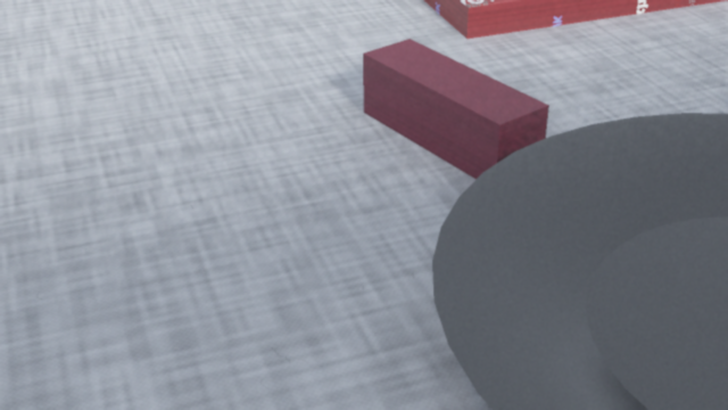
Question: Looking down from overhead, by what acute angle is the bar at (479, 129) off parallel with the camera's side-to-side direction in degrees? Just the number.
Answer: 53

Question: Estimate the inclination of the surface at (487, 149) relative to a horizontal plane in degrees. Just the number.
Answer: 90

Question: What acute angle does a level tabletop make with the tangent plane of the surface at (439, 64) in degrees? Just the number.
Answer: 0

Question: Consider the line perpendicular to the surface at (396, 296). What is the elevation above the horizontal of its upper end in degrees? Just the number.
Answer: 90

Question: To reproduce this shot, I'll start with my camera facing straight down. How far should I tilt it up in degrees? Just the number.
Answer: 58

